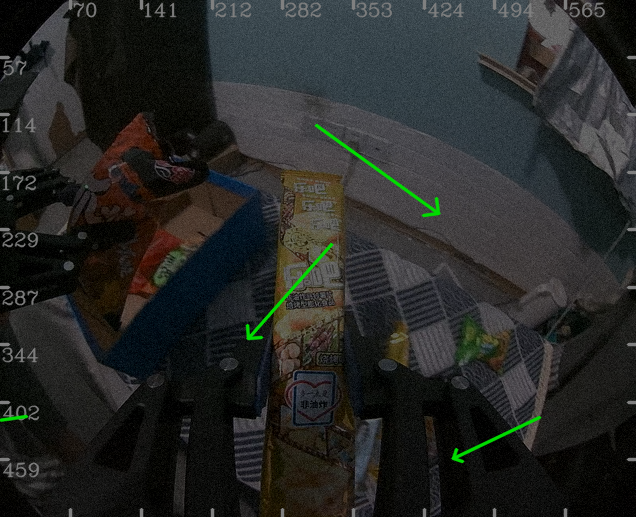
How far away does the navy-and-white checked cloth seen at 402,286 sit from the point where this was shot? 37.2 centimetres
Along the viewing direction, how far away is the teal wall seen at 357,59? 54.6 centimetres
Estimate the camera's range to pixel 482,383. 29.0 centimetres
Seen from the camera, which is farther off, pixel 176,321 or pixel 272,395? Pixel 176,321
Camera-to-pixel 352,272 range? 38.1 centimetres
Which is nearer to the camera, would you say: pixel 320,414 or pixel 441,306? Pixel 320,414
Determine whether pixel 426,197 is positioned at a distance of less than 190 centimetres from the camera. Yes
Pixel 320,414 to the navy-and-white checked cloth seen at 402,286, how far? 32.4 centimetres
